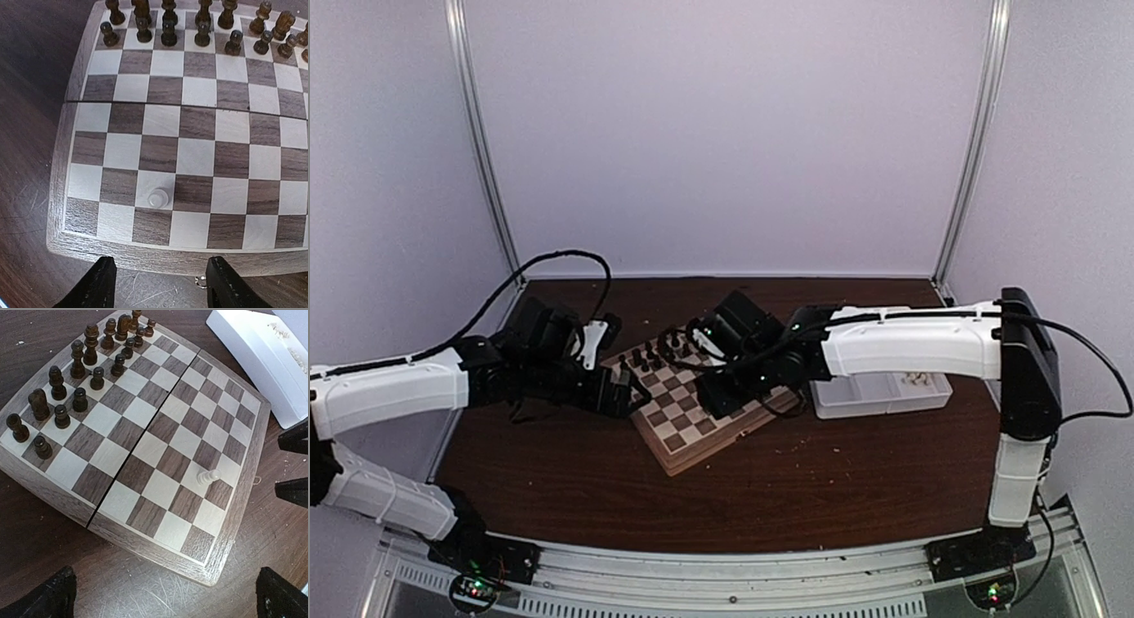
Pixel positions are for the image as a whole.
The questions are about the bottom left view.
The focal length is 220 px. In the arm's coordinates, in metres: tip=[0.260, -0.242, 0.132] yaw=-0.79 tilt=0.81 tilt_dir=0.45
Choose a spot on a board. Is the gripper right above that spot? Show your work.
Board: at (236, 525)
Spot straight below the gripper: (127, 560)
Offset right in the image ≈ 0.116 m
Offset up in the image ≈ 0.036 m
Image right, in the arm's axes = (cos(yaw), sin(yaw)) = (cos(-0.79), sin(-0.79)) = (0.704, -0.710)
Image up, in the arm's axes = (-sin(yaw), cos(yaw)) = (0.710, 0.704)
Move = offset right * image right + offset up * image up = 0.116 * (0.704, -0.710) + 0.036 * (0.710, 0.704) = (0.107, -0.057) m
New position = tip + move = (0.260, -0.242) + (0.107, -0.057) = (0.367, -0.299) m
Distance to move = sqrt(0.107^2 + (-0.057)^2) = 0.121 m
Lined up (within 0.02 m)? 0.121 >= 0.02, so no
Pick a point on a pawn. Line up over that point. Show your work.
Pawn: at (207, 478)
Spot straight below the gripper: (127, 560)
Offset right in the image ≈ 0.070 m
Offset up in the image ≈ 0.082 m
Image right, in the arm's axes = (cos(yaw), sin(yaw)) = (cos(-0.79), sin(-0.79)) = (0.704, -0.710)
Image up, in the arm's axes = (-sin(yaw), cos(yaw)) = (0.710, 0.704)
Move = offset right * image right + offset up * image up = 0.070 * (0.704, -0.710) + 0.082 * (0.710, 0.704) = (0.108, 0.008) m
New position = tip + move = (0.260, -0.242) + (0.108, 0.008) = (0.368, -0.234) m
Distance to move = sqrt(0.108^2 + 0.008^2) = 0.108 m
Lined up before moving (within 0.02 m)? 0.108 >= 0.02, so no
